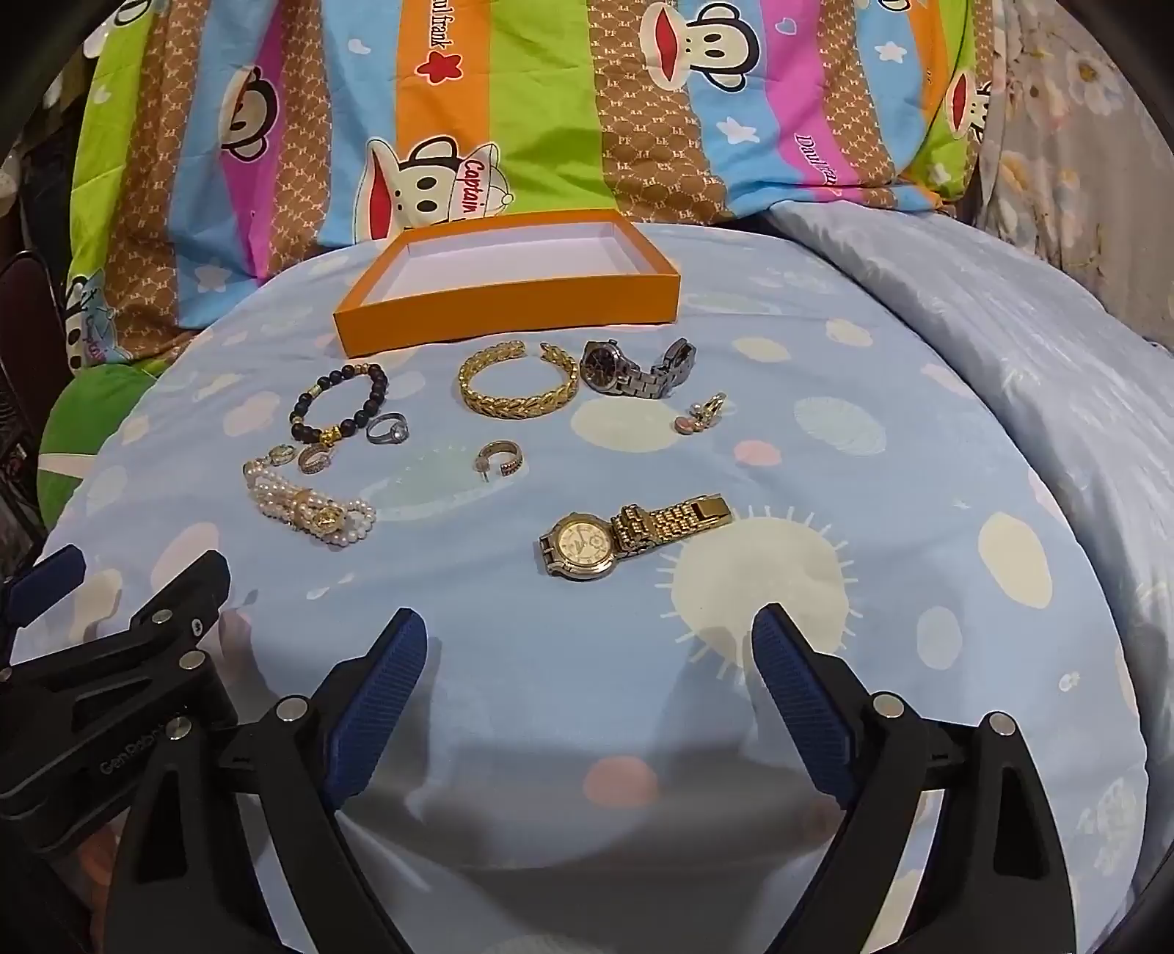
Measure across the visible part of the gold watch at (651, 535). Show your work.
Actual size ≈ 6.2 cm
Opposite edges: (541, 552), (720, 526)
Apparent size = √((720 - 541)² + (552 - 526)²) = 181 px
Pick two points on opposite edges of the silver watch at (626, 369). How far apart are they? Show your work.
Actual size ≈ 5.5 cm
Opposite edges: (580, 370), (691, 368)
Apparent size = √((691 - 580)² + (370 - 368)²) = 111 px
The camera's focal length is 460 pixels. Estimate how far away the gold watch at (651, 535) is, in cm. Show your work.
Distance from the camera = focal length × actual size / apparent size = 460 × 6.2 / 181 = 15.8 cm
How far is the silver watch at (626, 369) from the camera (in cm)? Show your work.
Distance from the camera = focal length × actual size / apparent size = 460 × 5.5 / 111 = 22.8 cm
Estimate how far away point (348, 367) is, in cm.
23.1
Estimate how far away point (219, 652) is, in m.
0.118
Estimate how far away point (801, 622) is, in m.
0.129
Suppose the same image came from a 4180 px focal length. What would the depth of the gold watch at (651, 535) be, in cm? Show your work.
Distance from the camera = focal length × actual size / apparent size = 4180 × 6.2 / 181 = 143.2 cm
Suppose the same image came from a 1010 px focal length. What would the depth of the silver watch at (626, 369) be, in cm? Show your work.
Distance from the camera = focal length × actual size / apparent size = 1010 × 5.5 / 111 = 50.0 cm
